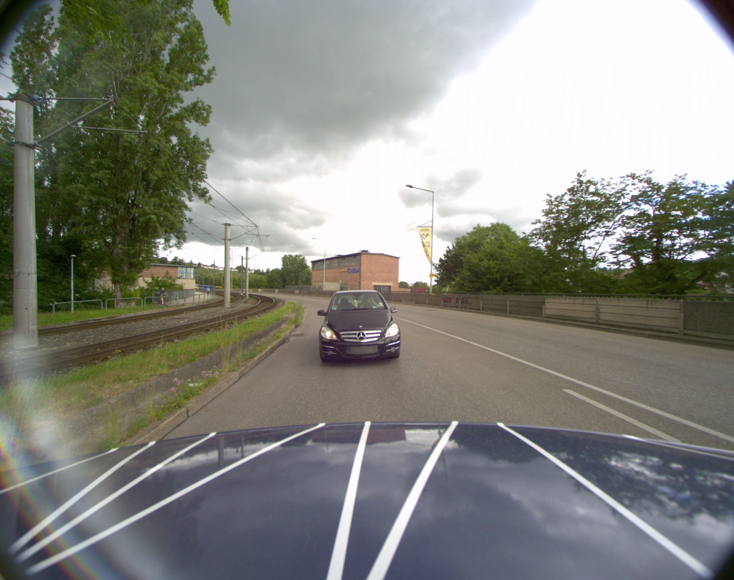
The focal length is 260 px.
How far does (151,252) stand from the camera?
20.3 m

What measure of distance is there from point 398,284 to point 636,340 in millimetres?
51677

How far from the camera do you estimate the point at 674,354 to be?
6.08m

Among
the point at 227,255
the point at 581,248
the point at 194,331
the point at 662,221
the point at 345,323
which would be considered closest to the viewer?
the point at 345,323

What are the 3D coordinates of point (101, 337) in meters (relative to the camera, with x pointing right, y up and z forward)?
(-9.58, -1.60, 9.25)

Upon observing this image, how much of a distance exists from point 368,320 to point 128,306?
23837 millimetres

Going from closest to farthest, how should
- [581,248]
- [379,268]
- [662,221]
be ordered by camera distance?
[662,221]
[581,248]
[379,268]

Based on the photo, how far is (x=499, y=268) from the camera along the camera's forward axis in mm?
22363

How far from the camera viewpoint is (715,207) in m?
11.7

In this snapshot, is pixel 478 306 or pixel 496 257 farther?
pixel 496 257

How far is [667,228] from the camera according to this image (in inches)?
468

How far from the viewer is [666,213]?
39.7ft

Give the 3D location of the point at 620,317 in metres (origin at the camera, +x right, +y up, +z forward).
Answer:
(8.03, -0.77, 8.22)

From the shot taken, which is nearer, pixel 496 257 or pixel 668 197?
pixel 668 197

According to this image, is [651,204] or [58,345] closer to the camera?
[58,345]

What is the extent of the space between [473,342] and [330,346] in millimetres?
4895

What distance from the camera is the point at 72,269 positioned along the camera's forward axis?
20239 mm

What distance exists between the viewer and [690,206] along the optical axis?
13.6 meters

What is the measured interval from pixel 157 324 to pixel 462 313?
16.4 metres

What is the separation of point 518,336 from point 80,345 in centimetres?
1409

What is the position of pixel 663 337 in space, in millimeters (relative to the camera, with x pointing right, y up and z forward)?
(8226, -1233, 7194)

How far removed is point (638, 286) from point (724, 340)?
11.3m

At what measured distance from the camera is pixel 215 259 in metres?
78.7
